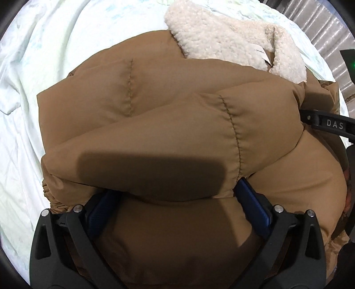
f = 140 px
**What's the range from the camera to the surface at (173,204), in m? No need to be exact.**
About 0.10 m from the camera.

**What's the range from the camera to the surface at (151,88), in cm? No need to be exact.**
10 cm or so.

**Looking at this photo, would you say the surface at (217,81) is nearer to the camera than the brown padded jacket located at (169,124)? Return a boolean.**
false

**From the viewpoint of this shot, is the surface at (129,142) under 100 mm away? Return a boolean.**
true

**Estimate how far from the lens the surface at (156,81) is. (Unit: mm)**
The surface at (156,81) sits about 96 mm away.

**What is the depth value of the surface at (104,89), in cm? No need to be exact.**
About 10 cm from the camera.

